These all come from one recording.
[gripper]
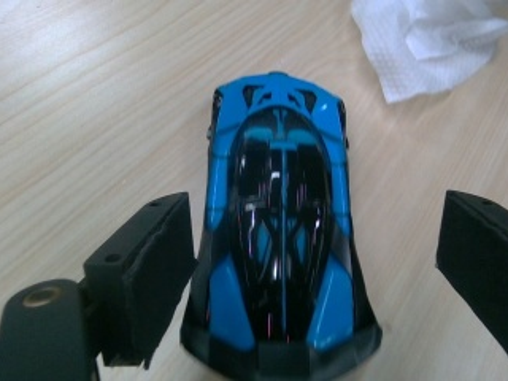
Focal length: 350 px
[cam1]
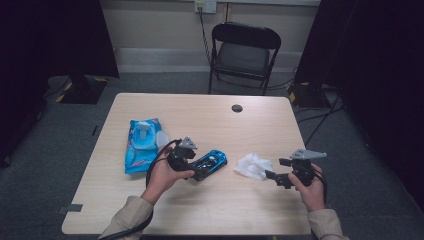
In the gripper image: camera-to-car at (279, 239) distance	132 mm
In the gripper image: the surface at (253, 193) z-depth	142 mm
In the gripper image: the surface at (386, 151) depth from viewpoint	191 mm
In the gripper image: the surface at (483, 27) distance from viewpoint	229 mm
